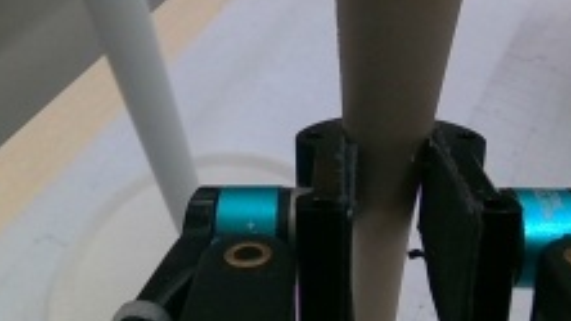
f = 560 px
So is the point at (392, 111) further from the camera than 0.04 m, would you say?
Yes
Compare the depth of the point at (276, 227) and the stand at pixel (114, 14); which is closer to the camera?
point at (276, 227)
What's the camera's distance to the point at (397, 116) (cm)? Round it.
9
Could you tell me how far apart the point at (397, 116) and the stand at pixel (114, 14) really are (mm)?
120
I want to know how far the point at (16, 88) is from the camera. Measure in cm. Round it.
140
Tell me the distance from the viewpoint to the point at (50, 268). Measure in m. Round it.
0.39
